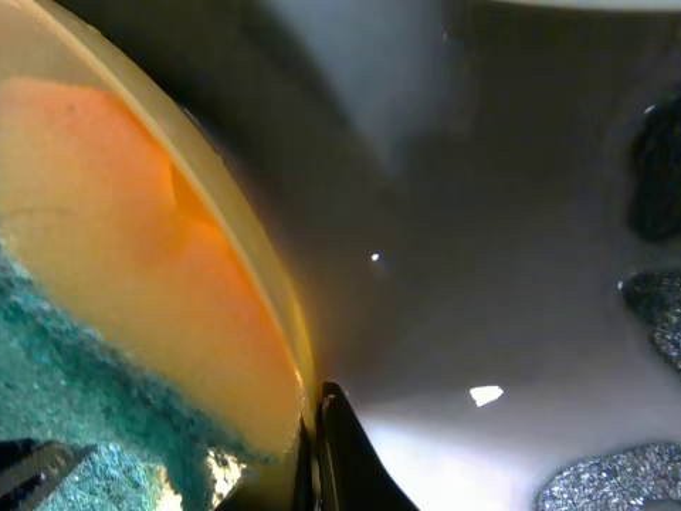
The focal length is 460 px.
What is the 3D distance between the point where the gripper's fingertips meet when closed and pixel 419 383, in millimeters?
26

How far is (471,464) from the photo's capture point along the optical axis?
97mm

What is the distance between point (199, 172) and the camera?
3.26 inches

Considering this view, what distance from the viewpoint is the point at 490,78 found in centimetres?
6.6

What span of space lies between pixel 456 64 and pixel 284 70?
2.7cm

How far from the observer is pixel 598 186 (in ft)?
0.224

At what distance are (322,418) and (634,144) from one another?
6.2 cm

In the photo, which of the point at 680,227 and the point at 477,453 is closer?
the point at 680,227

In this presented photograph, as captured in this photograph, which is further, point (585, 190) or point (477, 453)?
point (477, 453)

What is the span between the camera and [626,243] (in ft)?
0.230

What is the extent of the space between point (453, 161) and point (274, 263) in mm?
38

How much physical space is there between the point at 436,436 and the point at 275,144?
0.067 m

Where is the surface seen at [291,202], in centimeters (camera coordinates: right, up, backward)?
(-0.9, 1.0, -8.5)

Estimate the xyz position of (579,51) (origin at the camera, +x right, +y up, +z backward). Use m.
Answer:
(0.031, 0.026, -0.062)

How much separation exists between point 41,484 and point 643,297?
4.27 inches

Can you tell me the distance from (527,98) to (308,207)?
0.039m

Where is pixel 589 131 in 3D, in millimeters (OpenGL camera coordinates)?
(34, 17, -66)

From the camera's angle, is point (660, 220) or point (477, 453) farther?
point (477, 453)

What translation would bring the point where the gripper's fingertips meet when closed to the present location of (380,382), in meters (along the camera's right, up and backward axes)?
(0.017, 0.008, -0.001)

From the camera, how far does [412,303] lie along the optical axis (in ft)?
0.281

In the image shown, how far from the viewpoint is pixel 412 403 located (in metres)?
0.096

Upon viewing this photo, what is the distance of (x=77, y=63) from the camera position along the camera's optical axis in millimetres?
81

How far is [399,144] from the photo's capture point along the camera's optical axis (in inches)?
2.93

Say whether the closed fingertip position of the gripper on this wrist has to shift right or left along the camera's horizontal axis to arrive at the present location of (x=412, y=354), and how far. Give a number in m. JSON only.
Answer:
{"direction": "right", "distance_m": 0.022}
